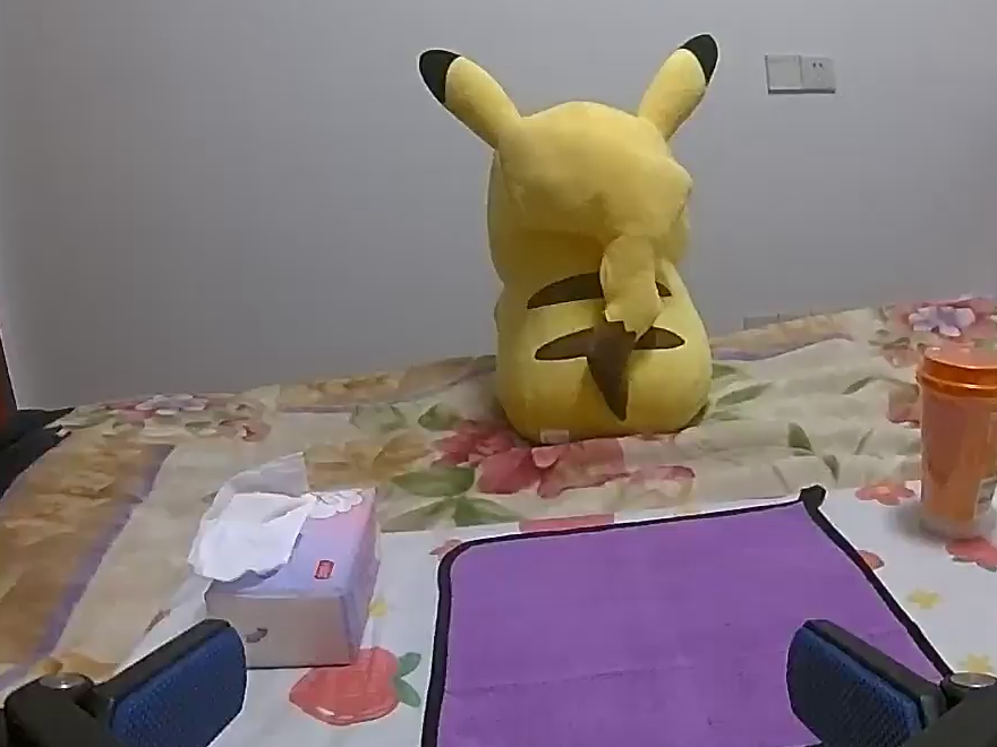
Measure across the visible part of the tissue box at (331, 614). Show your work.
Physical size: about 7.0 cm
Opposite edges: (291, 556), (356, 649)
Apparent size = sqrt((356 - 291)^2 + (649 - 556)^2) = 113 px
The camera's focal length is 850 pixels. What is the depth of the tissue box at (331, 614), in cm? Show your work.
Depth = focal length * physical size / apparent size = 850 * 7.0 / 113 = 52.7 cm
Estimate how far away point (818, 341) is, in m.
1.108
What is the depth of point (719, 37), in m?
1.715
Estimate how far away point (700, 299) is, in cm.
192.3
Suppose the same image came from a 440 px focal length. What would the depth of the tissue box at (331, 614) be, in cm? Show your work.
Depth = focal length * physical size / apparent size = 440 * 7.0 / 113 = 27.3 cm
